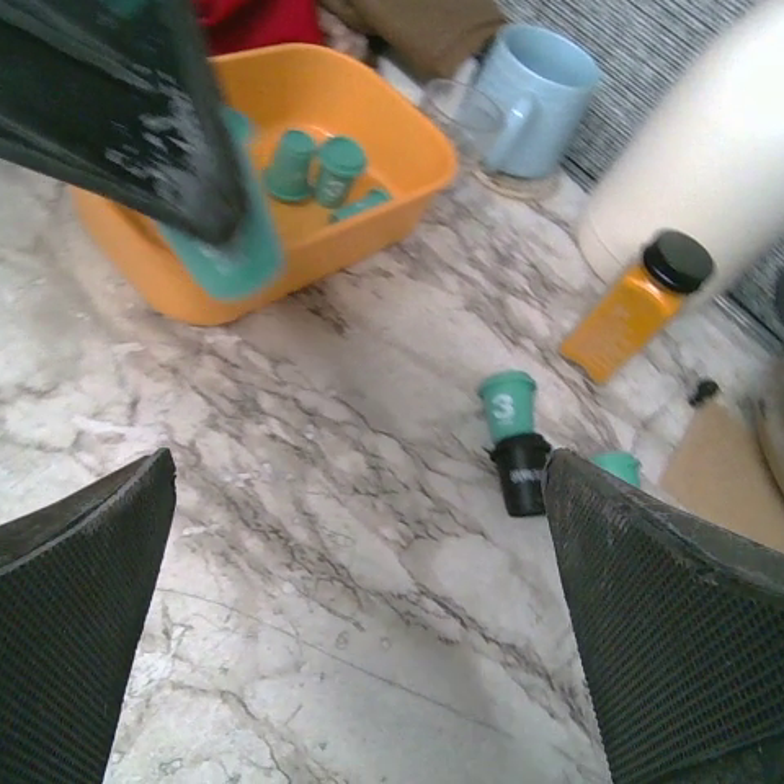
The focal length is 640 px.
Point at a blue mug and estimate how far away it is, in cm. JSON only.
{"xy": [538, 90], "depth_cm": 49.1}
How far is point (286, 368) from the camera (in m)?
0.386
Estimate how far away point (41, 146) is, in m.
0.123
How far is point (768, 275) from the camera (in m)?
0.564
